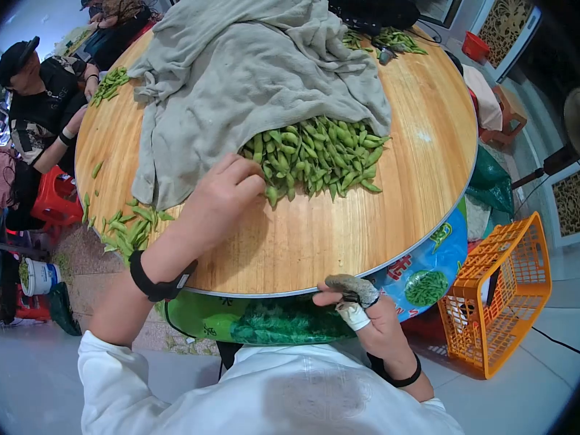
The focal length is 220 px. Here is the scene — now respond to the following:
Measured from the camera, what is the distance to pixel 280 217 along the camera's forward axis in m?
0.32

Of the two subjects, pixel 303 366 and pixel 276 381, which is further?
pixel 303 366

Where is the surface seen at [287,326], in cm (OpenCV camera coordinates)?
(-0.3, 20.4, 38.2)

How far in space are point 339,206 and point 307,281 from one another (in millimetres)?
118

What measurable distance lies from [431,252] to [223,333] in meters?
0.44

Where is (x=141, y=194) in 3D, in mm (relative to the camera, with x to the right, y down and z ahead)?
(-261, -44, 329)

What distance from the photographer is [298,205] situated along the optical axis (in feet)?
1.07

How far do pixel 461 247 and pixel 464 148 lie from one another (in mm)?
218

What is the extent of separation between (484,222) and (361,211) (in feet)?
2.37

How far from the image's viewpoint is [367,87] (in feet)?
1.13

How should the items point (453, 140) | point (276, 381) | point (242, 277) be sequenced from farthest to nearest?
point (453, 140) > point (242, 277) > point (276, 381)

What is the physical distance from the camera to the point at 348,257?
0.31 m

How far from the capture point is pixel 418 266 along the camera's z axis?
1.341 feet

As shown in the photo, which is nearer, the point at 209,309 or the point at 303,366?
the point at 303,366

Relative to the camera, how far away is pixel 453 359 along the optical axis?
450mm

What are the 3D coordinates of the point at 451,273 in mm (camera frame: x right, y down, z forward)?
(342, 112, 365)

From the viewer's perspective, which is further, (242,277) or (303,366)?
(242,277)

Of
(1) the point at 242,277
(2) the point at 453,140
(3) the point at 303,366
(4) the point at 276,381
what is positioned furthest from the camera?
(2) the point at 453,140

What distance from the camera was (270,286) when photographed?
0.30m

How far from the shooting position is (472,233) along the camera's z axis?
0.62 m

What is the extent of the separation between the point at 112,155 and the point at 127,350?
40.2 centimetres

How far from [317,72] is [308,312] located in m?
0.44

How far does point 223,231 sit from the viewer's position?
0.744 feet
